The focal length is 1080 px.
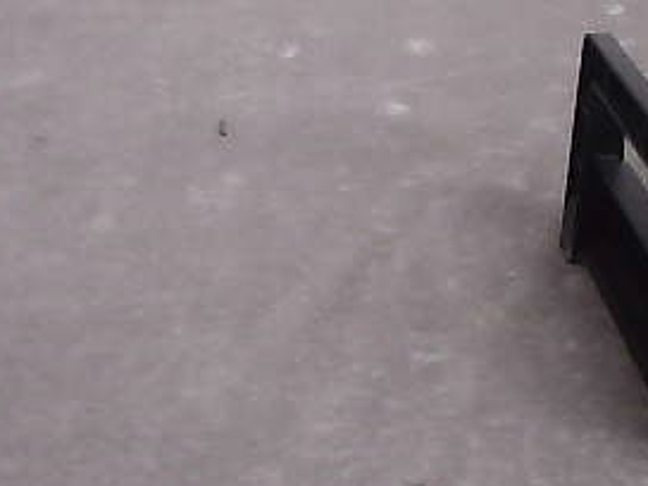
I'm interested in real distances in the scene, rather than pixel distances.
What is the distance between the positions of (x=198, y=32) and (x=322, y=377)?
292 millimetres

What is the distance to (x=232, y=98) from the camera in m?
0.493

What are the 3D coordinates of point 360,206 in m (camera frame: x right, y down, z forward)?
(0.014, -0.014, 0.407)

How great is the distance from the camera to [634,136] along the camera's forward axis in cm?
30.6

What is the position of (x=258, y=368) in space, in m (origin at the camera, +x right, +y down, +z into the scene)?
(-0.020, 0.038, 0.328)

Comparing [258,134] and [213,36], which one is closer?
[258,134]

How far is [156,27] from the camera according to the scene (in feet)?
1.881

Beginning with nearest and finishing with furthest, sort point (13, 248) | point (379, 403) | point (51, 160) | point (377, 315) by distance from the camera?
point (379, 403), point (377, 315), point (13, 248), point (51, 160)

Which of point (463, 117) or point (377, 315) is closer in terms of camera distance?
point (377, 315)

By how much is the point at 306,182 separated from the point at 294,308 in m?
0.085

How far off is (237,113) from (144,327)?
0.519ft

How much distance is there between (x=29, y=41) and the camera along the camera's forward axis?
21.99 inches

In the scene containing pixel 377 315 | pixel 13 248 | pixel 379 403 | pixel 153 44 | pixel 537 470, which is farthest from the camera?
pixel 153 44

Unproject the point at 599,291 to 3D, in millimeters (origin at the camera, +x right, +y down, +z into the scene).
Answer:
(91, 16, 354)

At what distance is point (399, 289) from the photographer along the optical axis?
0.360 m

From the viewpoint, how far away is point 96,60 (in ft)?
1.762

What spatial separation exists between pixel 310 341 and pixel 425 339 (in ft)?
0.117

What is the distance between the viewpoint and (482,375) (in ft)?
1.049

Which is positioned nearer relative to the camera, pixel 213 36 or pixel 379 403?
pixel 379 403

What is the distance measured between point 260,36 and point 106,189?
0.163 m

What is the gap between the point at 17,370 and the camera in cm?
33.1

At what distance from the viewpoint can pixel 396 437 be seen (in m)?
0.298
